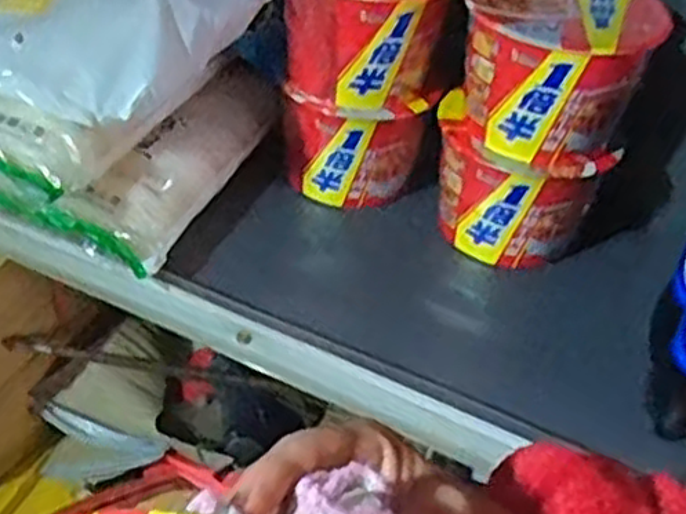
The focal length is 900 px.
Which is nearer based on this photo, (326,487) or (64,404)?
(326,487)

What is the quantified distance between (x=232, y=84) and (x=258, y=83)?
0.078ft

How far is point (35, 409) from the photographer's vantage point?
0.985 m

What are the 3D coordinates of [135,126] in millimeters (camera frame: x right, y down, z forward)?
(-155, -98, 660)

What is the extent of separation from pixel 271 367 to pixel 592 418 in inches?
9.17

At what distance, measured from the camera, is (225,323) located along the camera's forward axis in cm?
69.8

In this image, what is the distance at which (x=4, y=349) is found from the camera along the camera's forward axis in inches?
36.68

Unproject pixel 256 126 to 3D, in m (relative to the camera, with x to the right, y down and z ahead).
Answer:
(-0.079, -0.119, 0.810)

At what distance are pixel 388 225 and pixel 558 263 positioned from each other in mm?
147

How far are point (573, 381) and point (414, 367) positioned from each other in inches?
4.60

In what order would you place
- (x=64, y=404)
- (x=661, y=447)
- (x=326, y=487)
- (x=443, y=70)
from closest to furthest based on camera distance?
(x=326, y=487) < (x=661, y=447) < (x=443, y=70) < (x=64, y=404)

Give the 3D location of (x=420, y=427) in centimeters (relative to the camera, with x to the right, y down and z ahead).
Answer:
(5.4, 12.2, 66.5)

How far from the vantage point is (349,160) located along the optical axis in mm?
775

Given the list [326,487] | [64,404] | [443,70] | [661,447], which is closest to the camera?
[326,487]

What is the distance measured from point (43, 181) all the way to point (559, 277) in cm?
41.6

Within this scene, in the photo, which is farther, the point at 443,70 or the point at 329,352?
the point at 443,70

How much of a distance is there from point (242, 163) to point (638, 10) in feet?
1.111

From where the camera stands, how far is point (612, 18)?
26.51 inches

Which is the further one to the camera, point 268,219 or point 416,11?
point 268,219

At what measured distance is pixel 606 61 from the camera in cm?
63.5

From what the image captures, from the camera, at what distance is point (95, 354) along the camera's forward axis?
960mm

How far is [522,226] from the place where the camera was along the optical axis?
741 mm

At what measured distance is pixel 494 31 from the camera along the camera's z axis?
25.52 inches
